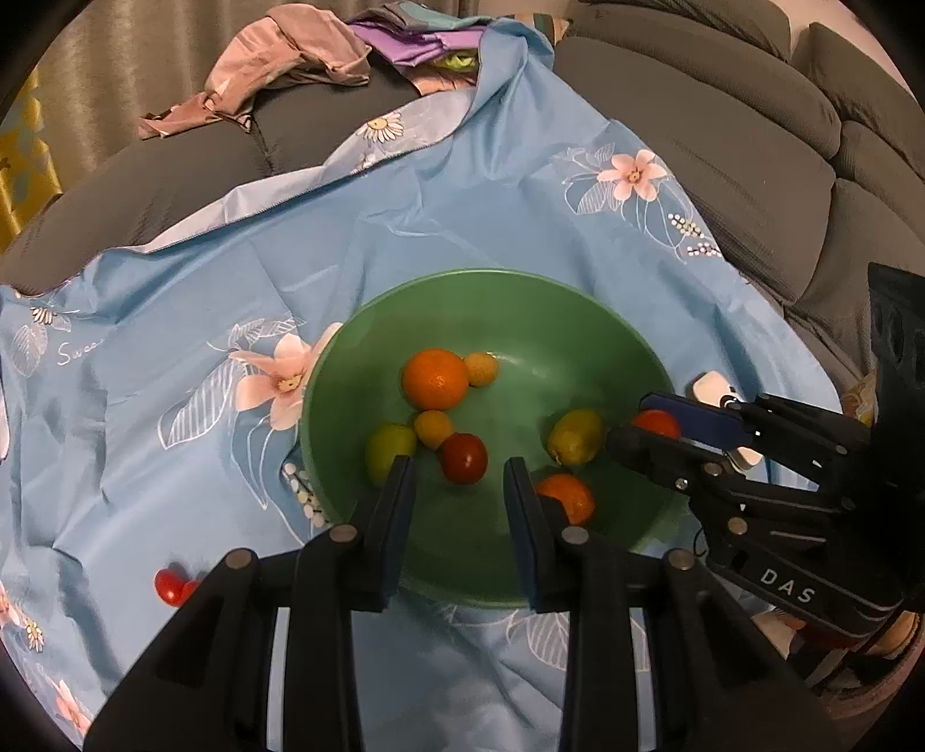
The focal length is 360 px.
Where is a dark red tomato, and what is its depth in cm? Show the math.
Position in the image: (463, 455)
Opposite edges: (463, 433), (463, 484)
Size in the image = 484 - 433 = 51 px
Real size ≈ 3.1 cm
Depth = focal length · real size / size in the image = 360 · 3.1 / 51 = 21.9 cm
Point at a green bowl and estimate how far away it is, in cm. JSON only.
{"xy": [563, 351], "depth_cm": 25.9}
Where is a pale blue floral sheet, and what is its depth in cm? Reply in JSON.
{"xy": [165, 312], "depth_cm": 31.1}
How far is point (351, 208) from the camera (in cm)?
41.5
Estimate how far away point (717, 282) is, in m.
0.373
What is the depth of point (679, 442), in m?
0.116
